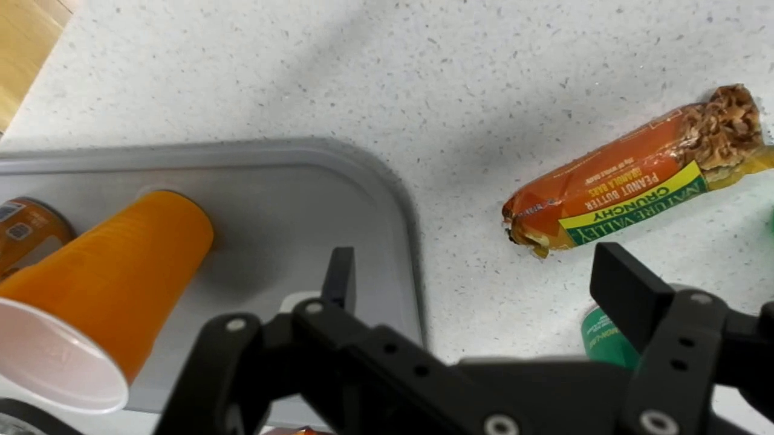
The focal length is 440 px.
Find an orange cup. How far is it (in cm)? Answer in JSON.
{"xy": [121, 265], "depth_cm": 23.9}
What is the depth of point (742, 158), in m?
0.20
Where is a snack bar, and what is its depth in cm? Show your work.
Pixel: (623, 175)
Edge pixels: (618, 138), (651, 216)
Span in the image = √((651 − 618)² + (216 − 138)²) = 85 px
Actual span ≈ 4.3 cm
Distance = focal length × actual span / span in the image = 440 × 4.3 / 85 = 22.3 cm
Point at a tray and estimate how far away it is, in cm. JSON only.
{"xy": [338, 205], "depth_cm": 28.3}
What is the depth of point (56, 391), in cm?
25.3
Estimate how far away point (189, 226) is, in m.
0.29
